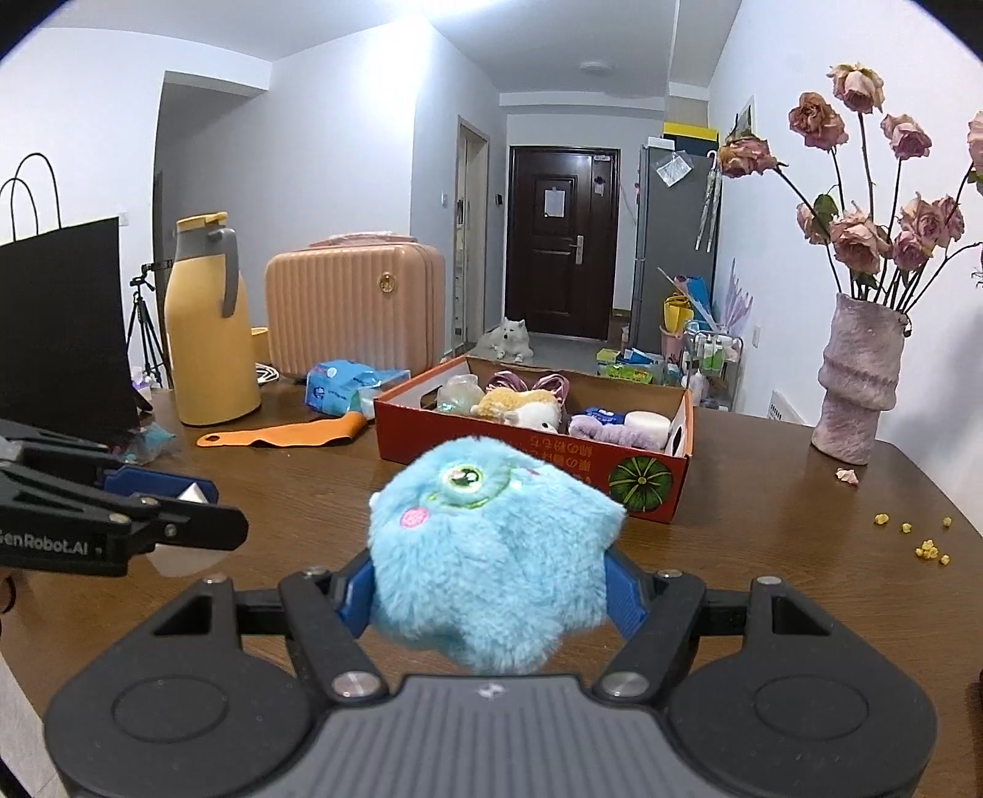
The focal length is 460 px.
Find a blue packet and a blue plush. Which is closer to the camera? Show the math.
Blue packet: pixel (336, 383), depth ≈ 61.3 cm
Blue plush: pixel (486, 544), depth ≈ 11.8 cm
Depths: 11.8 < 61.3
Closer: blue plush
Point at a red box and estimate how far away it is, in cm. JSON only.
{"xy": [643, 480], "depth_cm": 39.5}
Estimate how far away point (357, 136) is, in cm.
248.0
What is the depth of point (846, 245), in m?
0.354
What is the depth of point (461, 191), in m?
3.482
